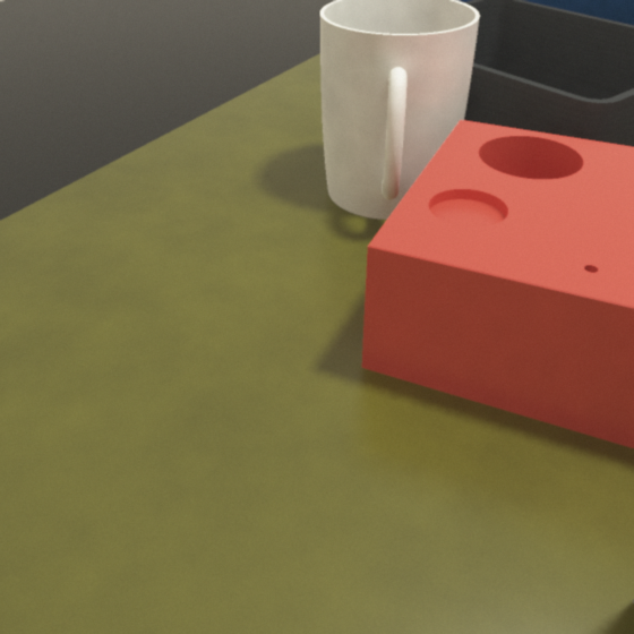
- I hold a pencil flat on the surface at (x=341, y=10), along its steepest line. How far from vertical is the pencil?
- ~0 deg
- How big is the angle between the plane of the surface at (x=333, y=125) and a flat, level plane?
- ~88 deg
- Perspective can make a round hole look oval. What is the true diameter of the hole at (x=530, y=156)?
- ~0.053 meters
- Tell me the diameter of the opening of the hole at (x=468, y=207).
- ~0.036 meters
